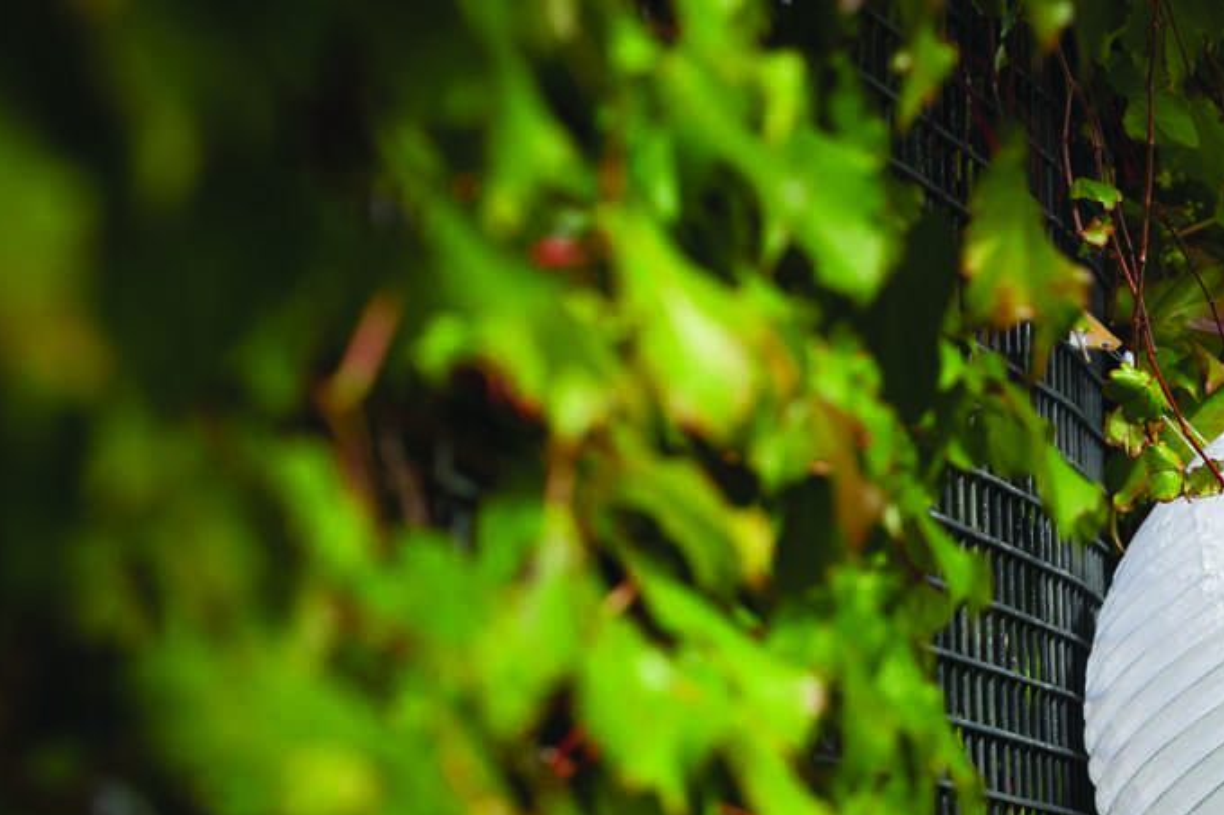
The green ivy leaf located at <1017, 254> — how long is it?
around 0.08 m
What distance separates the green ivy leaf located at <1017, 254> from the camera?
around 1.26 m
